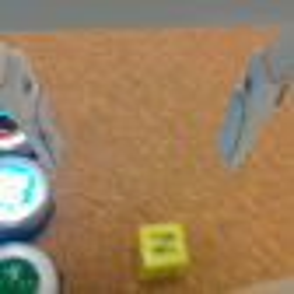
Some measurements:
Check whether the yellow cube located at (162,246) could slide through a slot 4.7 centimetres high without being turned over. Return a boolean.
True
